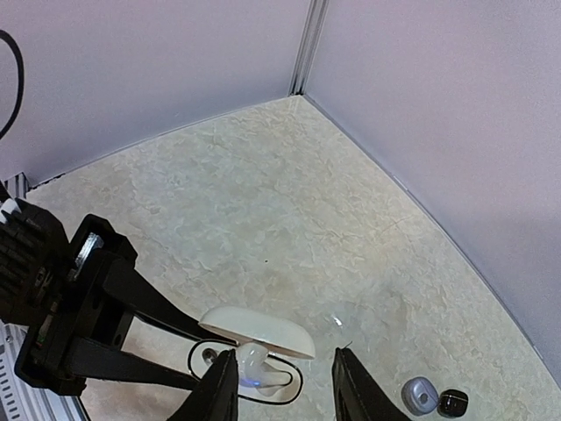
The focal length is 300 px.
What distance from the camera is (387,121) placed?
611 mm

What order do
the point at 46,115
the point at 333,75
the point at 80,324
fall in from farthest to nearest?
the point at 333,75 > the point at 46,115 > the point at 80,324

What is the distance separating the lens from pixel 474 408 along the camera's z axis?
359 millimetres

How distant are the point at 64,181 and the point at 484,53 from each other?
0.800m

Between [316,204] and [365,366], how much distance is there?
0.973ft

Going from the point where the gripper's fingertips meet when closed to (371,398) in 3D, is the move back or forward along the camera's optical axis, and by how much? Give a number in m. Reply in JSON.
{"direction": "back", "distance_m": 0.032}

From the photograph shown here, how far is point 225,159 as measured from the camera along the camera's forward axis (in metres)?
0.583

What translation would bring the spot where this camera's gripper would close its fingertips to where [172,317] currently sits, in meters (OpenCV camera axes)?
(-0.056, 0.001, 0.042)

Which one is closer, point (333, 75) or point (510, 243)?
point (510, 243)

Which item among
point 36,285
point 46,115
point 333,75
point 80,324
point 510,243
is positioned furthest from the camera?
point 333,75

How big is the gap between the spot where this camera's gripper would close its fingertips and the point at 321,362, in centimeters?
34.2

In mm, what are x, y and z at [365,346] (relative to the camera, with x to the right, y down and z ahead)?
(127, 208, 411)

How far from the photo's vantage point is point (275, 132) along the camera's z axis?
0.656 meters

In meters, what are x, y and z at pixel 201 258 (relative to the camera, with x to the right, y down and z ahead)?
(-0.126, 0.076, 0.451)

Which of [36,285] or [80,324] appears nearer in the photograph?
[36,285]

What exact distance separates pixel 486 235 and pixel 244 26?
2.184 feet

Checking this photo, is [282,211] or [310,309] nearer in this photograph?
[310,309]

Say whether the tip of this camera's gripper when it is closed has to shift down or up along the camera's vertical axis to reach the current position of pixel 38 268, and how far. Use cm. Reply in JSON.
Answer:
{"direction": "up", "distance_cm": 3.5}

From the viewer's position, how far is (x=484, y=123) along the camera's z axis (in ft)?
1.407

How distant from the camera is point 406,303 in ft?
1.520

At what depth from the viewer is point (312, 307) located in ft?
1.429

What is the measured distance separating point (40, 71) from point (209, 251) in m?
0.439

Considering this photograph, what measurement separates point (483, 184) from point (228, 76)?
0.594m

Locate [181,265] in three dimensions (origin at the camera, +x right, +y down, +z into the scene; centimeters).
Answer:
(-15.5, 8.6, 43.7)

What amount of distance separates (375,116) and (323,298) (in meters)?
0.420

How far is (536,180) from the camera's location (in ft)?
1.246

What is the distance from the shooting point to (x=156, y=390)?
1.056ft
